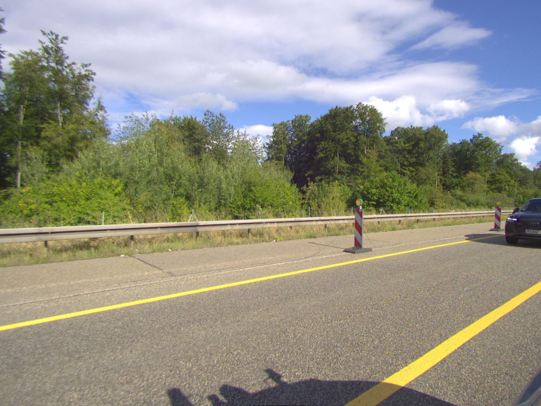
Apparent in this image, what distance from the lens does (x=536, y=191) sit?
60.6m

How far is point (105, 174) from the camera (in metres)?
23.3

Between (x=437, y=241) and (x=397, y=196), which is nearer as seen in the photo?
(x=437, y=241)

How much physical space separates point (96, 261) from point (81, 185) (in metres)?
13.2

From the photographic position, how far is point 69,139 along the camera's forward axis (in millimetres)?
36001

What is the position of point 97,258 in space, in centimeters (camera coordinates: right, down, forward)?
(-418, 128, 830)

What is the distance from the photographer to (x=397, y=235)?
13.5m

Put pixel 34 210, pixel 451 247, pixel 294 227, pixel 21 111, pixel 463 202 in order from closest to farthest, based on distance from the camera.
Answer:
pixel 451 247, pixel 294 227, pixel 34 210, pixel 463 202, pixel 21 111

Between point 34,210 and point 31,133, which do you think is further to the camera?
point 31,133

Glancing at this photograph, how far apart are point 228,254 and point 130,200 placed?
12225 millimetres

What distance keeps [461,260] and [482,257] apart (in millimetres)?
770

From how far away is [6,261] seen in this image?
7.65 m

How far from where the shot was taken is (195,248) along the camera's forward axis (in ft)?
32.6

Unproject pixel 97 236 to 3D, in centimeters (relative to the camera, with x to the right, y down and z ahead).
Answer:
(-443, 83, 880)

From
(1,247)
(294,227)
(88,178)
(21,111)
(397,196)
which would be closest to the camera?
(1,247)

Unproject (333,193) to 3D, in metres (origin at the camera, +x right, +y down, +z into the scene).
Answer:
(5.69, -0.83, 29.69)

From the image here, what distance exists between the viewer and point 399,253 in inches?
357

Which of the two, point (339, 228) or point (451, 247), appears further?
point (339, 228)

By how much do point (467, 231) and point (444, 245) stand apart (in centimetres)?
611

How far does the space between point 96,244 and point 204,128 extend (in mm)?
46776

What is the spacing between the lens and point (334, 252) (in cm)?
927

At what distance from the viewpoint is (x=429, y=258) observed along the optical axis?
8.21m

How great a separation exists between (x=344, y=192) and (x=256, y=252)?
2169 cm
